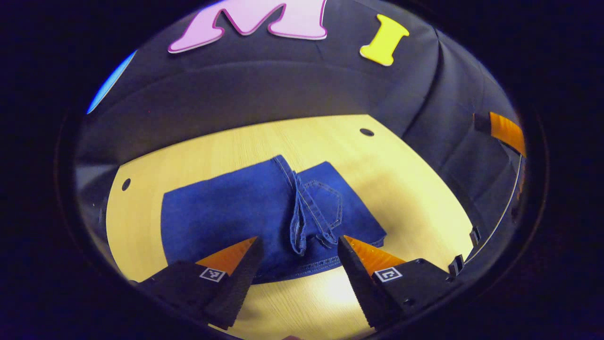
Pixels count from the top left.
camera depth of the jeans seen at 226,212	0.21 meters
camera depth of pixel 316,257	0.18 meters
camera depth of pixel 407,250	0.19 meters
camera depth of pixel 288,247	0.19 meters
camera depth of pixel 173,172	0.28 meters
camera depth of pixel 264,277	0.15 meters
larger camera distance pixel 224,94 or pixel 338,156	pixel 338,156
